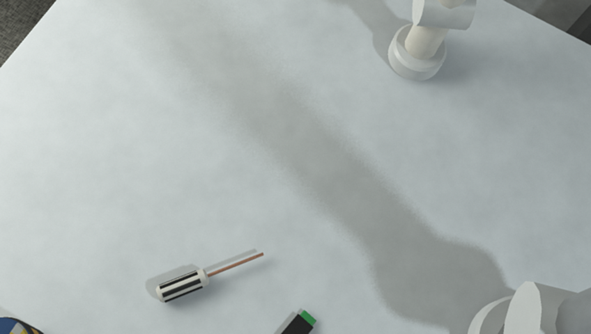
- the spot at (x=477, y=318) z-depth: 33.2 inches
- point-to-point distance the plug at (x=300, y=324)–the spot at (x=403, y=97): 13.7 inches
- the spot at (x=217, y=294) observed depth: 33.1 inches
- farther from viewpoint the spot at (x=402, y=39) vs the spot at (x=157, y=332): the spot at (x=402, y=39)
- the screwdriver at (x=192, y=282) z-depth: 32.3 inches
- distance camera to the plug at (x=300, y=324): 32.7 inches
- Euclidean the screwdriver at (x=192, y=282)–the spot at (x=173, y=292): 0.9 inches
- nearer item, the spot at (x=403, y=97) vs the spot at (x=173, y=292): the spot at (x=173, y=292)
